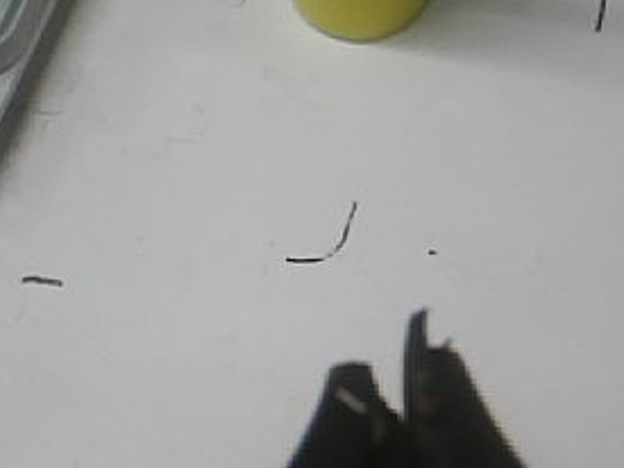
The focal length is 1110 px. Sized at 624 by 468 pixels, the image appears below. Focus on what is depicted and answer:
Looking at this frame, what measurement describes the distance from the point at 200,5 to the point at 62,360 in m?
0.16

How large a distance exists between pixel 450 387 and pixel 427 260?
0.32 m

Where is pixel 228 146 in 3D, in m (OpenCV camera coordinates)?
(-0.034, -0.035, 0.451)

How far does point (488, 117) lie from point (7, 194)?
19.3 cm

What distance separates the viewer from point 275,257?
43.1 cm

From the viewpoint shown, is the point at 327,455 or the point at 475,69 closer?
the point at 327,455

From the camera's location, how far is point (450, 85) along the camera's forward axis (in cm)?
45.9

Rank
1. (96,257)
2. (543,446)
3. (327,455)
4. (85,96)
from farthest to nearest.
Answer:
(85,96) → (96,257) → (543,446) → (327,455)

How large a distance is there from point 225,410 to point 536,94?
7.04 inches

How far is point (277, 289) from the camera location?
426 millimetres

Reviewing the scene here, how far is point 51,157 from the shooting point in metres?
0.45

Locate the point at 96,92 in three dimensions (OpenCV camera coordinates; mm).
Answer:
(-88, -58, 462)

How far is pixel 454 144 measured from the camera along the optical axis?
44.8 cm

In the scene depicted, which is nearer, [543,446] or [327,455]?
[327,455]

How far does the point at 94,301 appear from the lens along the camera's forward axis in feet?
1.40

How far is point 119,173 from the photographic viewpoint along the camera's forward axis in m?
0.45

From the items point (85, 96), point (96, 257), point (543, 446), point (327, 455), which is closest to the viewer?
point (327, 455)

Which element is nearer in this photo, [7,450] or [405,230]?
[7,450]

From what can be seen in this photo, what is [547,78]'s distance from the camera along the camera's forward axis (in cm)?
45.9

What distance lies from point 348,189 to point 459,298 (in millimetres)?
62

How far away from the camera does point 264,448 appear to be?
0.40 metres

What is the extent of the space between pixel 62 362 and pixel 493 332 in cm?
15.7

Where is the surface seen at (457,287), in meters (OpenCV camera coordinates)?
(0.055, 0.020, 0.422)
